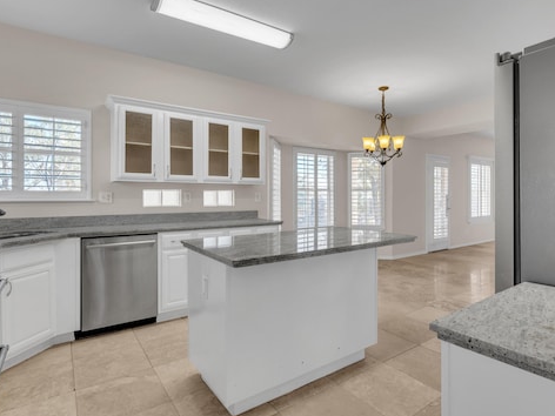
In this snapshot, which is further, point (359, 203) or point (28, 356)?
point (359, 203)

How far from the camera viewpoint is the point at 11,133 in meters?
3.00

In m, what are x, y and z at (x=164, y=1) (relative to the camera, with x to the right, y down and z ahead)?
(-0.83, -1.53, 2.40)

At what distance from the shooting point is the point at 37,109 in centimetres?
309

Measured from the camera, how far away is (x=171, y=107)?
343 centimetres

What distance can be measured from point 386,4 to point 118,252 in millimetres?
3035

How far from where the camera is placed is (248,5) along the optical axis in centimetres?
252

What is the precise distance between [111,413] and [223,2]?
284 centimetres

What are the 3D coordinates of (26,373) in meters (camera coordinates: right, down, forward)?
(-1.70, 1.12, 2.36)

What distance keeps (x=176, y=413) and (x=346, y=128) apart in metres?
4.60

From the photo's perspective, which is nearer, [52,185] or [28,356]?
[28,356]

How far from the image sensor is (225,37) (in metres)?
3.10

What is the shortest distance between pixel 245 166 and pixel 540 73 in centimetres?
317

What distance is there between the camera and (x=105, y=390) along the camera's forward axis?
2136mm

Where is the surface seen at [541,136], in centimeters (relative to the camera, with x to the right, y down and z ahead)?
(95, -26, 112)

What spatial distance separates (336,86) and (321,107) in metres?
0.69

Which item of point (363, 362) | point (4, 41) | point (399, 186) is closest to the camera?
point (363, 362)

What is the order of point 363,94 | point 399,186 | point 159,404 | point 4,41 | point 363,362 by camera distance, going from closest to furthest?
point 159,404 < point 363,362 < point 4,41 < point 363,94 < point 399,186

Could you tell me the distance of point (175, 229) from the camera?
3.21m

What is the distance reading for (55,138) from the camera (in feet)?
10.4

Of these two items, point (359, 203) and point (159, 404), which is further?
point (359, 203)

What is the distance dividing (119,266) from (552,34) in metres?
4.41

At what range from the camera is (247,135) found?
3.97 m
